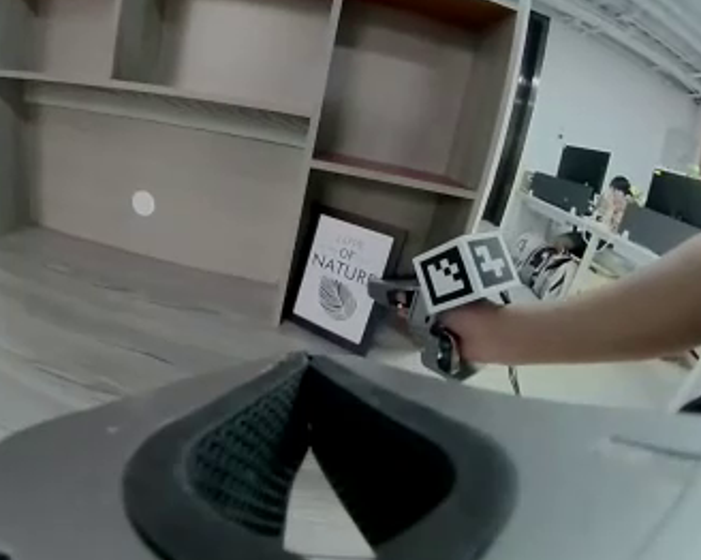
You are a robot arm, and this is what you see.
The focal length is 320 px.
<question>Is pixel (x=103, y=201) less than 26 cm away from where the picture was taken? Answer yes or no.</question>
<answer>No.</answer>
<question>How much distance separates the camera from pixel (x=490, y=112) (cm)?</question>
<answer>About 42.5 cm.</answer>
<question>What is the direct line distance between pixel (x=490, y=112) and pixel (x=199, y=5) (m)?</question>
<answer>About 0.517 m.</answer>
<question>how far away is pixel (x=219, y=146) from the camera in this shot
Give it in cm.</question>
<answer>About 50.3 cm.</answer>
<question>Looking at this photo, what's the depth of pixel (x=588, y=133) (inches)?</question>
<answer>About 122.0 in.</answer>
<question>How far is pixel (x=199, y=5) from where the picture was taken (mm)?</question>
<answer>About 375 mm.</answer>
